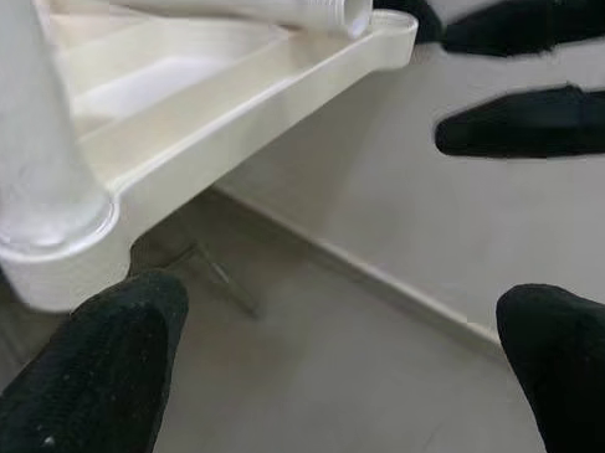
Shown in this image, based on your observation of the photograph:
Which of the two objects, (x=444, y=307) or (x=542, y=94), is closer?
(x=542, y=94)

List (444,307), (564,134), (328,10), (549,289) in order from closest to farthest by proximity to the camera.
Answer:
1. (549,289)
2. (564,134)
3. (328,10)
4. (444,307)

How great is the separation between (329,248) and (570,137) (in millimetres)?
934

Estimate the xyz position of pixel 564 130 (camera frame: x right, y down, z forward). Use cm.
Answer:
(9.2, -3.4, 17.5)

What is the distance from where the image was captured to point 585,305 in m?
0.084

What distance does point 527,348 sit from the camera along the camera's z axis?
91 millimetres

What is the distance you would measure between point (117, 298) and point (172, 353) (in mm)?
16

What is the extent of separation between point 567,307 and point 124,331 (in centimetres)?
7.2

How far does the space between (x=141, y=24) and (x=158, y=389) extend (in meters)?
0.503

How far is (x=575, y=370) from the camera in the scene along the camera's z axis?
7.6 cm

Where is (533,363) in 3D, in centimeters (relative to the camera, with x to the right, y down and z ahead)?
(4.0, 2.4, 8.8)

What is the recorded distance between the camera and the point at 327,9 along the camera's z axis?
15.73 inches

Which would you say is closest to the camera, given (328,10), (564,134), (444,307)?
(564,134)

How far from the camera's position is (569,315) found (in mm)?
82

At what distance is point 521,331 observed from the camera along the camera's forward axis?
0.093 m

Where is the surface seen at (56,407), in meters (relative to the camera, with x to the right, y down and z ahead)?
(-0.029, 0.022, 0.061)

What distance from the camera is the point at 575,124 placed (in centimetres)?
17.3

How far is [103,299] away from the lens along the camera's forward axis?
0.082 meters

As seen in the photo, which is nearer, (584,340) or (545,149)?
(584,340)

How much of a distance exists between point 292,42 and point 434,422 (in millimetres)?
767

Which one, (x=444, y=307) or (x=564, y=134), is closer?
(x=564, y=134)

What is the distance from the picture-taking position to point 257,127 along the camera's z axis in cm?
36.2
